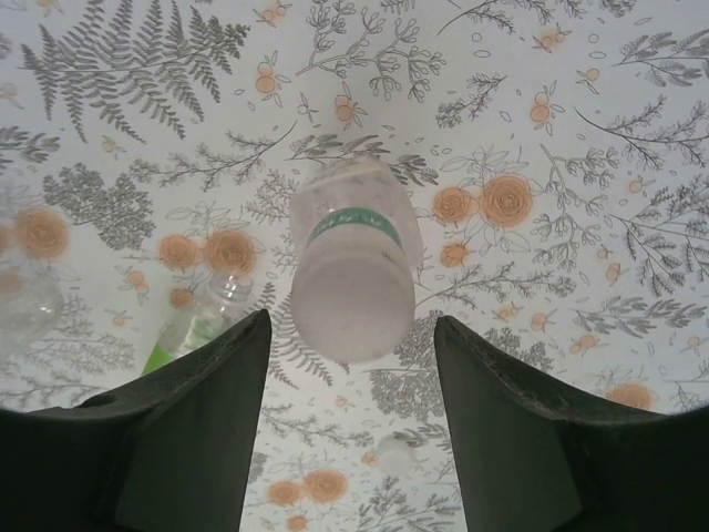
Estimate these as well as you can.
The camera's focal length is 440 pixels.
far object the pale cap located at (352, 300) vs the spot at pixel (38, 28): spot at pixel (38, 28)
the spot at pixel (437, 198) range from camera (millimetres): 328
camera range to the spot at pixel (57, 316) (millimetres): 358
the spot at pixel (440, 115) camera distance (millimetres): 310
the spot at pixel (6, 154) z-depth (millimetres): 319
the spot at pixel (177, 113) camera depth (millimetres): 310
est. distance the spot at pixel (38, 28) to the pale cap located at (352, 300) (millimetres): 319
